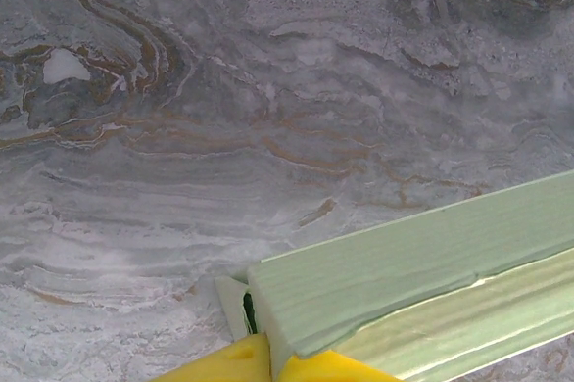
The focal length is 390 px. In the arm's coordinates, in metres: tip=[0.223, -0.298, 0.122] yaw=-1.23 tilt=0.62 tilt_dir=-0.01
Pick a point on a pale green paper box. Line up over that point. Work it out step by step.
Pale green paper box: pixel (406, 262)
Where the gripper would land: (221, 309)
Offset right in the image ≈ 0.031 m
Offset up in the image ≈ 0.023 m
Image right, in the arm's axes = (cos(yaw), sin(yaw)) = (cos(-1.23), sin(-1.23)) = (0.334, -0.942)
Image up, in the arm's axes = (-sin(yaw), cos(yaw)) = (0.942, 0.334)
Move = offset right · image right + offset up · image up = 0.031 · (0.334, -0.942) + 0.023 · (0.942, 0.334) = (0.032, -0.022) m
Goal = tip + move = (0.223, -0.298) + (0.032, -0.022) = (0.255, -0.320) m
Length of the move = √(0.032² + (-0.022)²) = 0.039 m
Lined up already (within 0.02 m)? 0.039 ≥ 0.02, so no
